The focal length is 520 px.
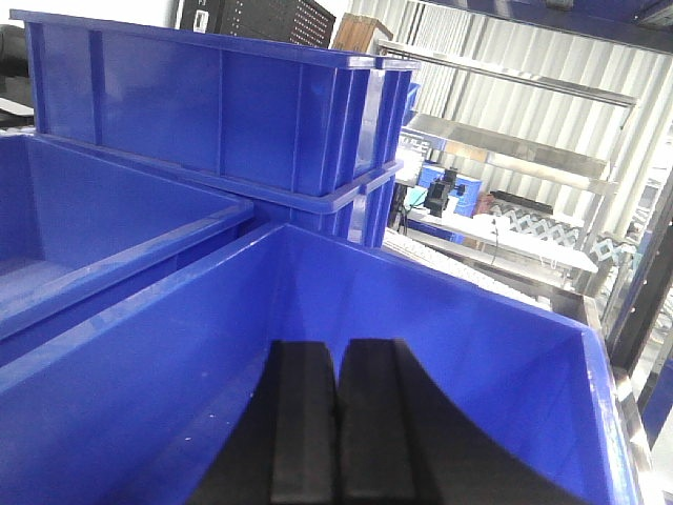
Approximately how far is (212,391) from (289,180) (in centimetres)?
23.8

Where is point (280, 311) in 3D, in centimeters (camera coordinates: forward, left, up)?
(60.3, 6.4, -9.0)

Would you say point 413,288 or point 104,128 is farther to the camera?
point 104,128

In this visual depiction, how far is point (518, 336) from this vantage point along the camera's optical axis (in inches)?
20.01

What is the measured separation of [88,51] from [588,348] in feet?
2.086

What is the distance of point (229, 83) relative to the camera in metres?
0.578

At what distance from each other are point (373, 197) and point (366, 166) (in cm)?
7.5

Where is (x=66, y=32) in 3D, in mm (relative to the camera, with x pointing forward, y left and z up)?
(645, 329, 249)

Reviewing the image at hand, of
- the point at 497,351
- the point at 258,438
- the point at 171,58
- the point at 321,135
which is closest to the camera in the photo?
the point at 258,438

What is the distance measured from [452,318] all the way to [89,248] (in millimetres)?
466

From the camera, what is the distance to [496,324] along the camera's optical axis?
20.21 inches

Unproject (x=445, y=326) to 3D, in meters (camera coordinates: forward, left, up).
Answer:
(0.534, -0.113, -0.095)

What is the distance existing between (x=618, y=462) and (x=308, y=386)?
12.39 inches

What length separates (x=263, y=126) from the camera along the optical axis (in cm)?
57.7

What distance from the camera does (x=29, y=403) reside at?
0.299 m

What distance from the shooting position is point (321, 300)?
58.1 cm

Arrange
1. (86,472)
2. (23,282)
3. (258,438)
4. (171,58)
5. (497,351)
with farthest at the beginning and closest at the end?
(23,282), (171,58), (497,351), (86,472), (258,438)

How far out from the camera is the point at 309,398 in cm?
9.3

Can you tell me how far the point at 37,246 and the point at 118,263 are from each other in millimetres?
361

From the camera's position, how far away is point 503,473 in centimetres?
7.1

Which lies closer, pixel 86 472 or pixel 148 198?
pixel 86 472

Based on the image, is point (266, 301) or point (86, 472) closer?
point (86, 472)

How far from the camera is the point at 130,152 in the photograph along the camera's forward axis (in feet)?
2.149
